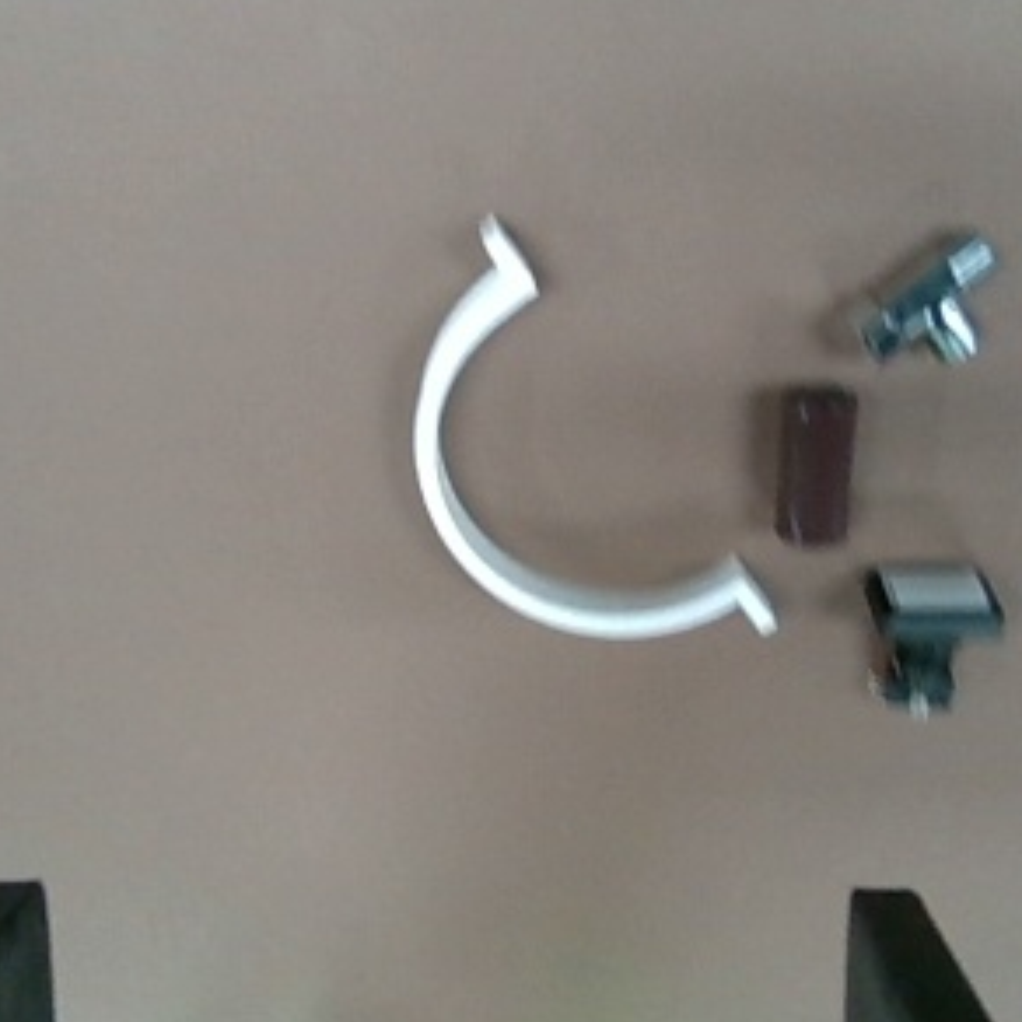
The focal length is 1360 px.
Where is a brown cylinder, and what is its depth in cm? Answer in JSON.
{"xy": [813, 411], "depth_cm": 52.6}
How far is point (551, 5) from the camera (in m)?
0.494
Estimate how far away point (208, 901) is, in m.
0.634
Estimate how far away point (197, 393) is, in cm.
54.6
